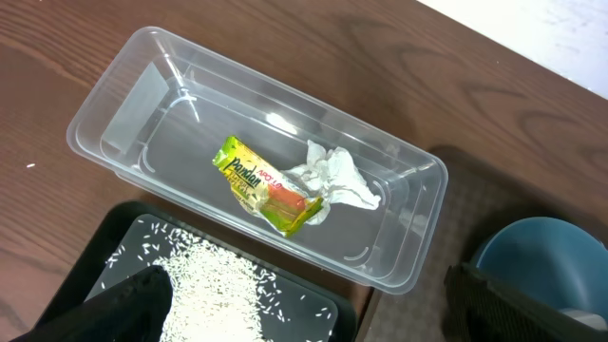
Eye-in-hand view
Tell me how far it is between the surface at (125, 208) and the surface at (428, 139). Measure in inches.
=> 14.8 inches
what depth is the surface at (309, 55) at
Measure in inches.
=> 16.6 inches
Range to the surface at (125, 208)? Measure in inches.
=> 12.8 inches
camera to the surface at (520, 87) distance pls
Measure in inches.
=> 18.0 inches
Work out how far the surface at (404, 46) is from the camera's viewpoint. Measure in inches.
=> 17.6 inches
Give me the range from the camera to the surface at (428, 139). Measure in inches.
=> 16.3 inches
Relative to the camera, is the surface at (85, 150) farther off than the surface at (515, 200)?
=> nope
